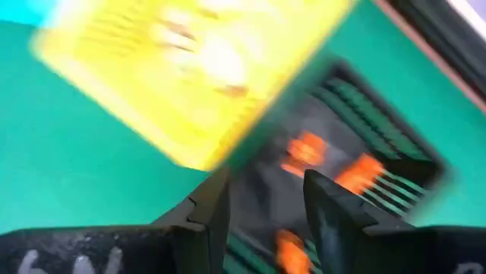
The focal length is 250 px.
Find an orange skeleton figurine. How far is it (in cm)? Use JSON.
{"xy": [306, 149], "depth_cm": 19.0}
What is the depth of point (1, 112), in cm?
19.5
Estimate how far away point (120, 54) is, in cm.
17.0
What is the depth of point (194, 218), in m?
0.064
